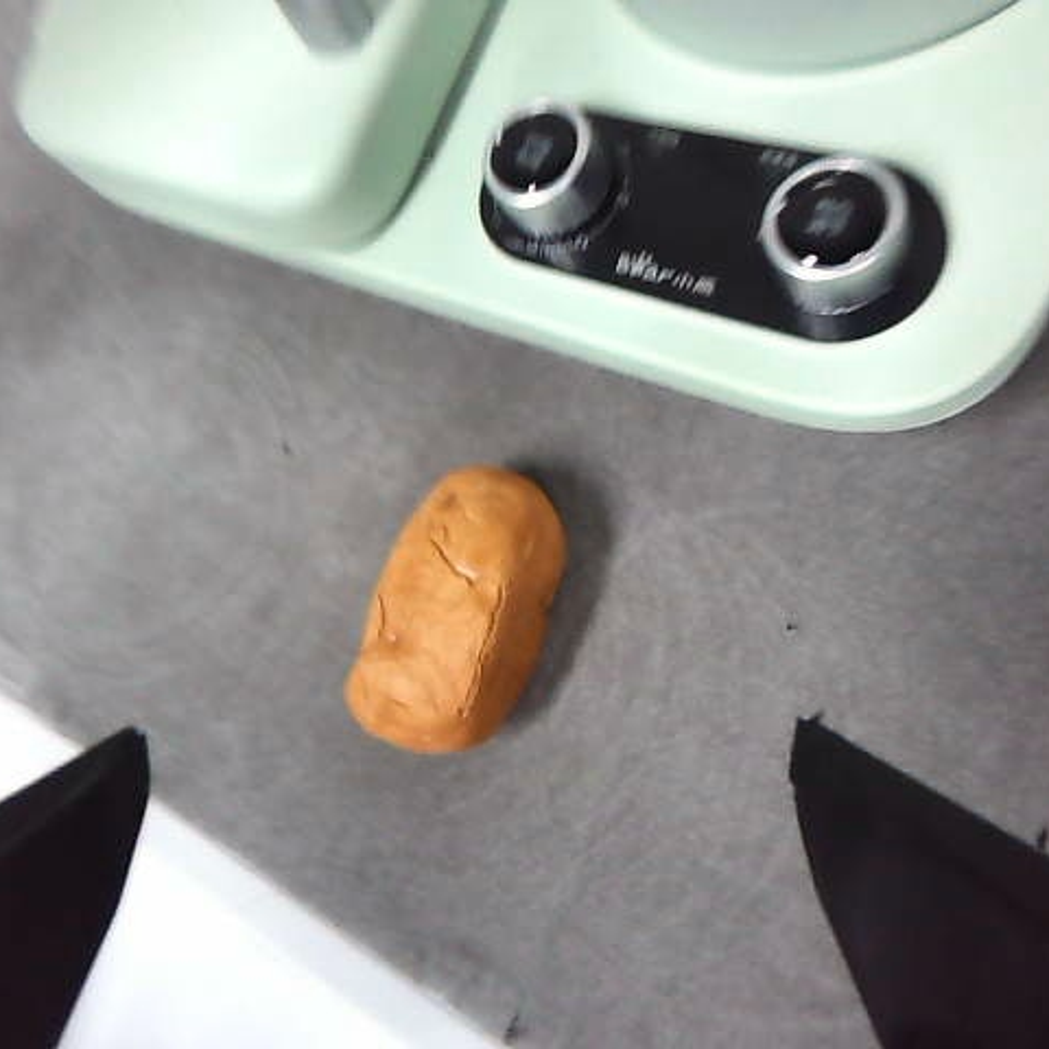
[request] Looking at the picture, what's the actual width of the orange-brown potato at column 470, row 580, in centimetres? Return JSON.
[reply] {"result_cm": 5.6}
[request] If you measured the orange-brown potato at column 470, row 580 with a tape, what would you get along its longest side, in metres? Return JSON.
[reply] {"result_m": 0.090}
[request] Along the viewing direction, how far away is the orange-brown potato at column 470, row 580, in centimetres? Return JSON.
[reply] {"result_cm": 29.1}
